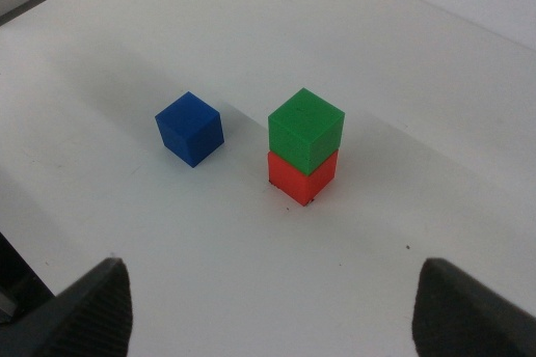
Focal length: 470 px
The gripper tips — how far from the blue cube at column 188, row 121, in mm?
about 386 millimeters
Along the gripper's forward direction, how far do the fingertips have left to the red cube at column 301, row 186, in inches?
about 12.7 inches
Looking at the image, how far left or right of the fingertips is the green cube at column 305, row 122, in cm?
4.3 centimeters right
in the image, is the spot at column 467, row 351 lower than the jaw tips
yes
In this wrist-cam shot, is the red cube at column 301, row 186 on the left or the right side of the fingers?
right
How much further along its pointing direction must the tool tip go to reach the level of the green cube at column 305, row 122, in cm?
about 29.8 centimeters
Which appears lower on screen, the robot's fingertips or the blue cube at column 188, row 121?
the robot's fingertips
